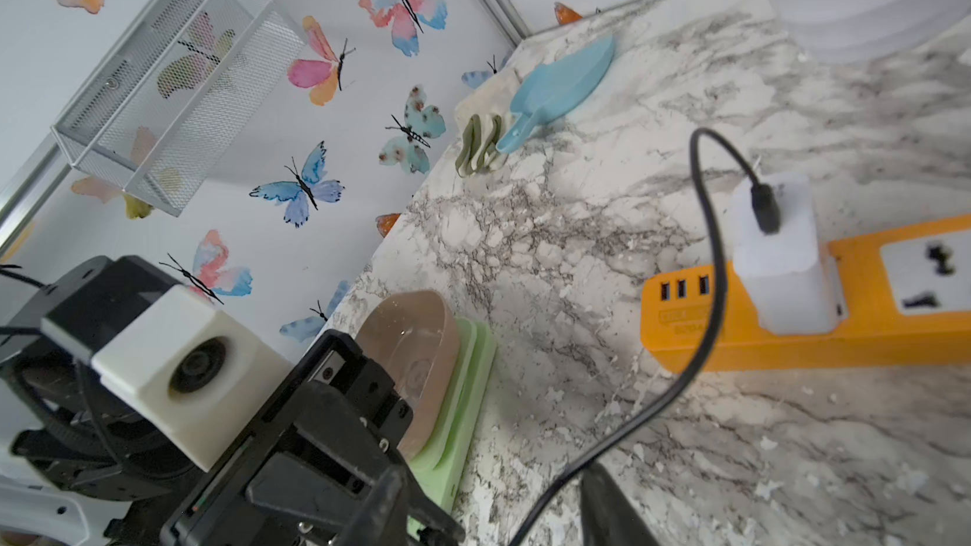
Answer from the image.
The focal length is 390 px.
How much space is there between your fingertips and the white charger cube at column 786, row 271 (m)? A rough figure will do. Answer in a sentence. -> Distance from the claw tips to the white charger cube at column 786, row 271 is estimated at 0.14 metres.
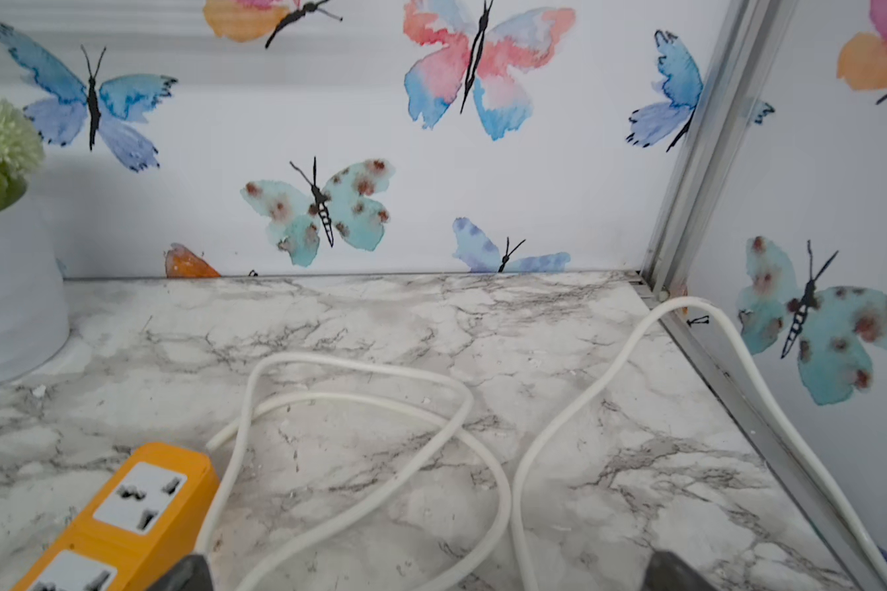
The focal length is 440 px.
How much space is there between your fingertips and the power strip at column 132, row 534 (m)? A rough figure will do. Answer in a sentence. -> Distance from the claw tips to the power strip at column 132, row 534 is estimated at 0.19 metres.
